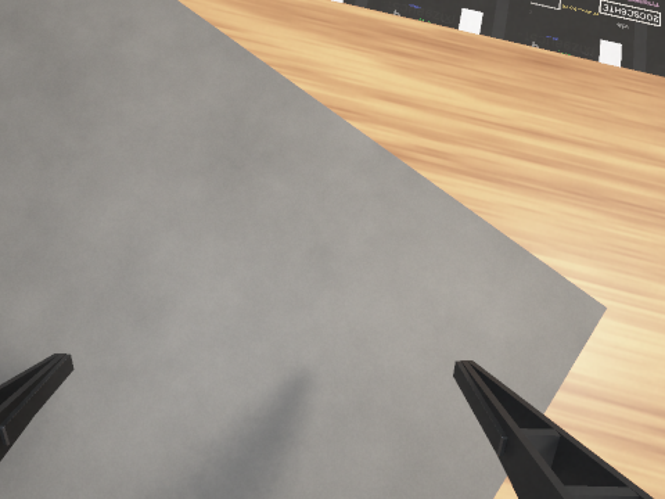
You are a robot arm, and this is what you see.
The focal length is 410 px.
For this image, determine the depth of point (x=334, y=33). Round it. 22 cm.
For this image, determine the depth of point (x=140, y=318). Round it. 17 cm.
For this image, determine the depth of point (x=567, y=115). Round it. 22 cm.
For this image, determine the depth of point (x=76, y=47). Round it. 20 cm.
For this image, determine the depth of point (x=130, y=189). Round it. 18 cm.
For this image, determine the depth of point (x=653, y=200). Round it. 21 cm.
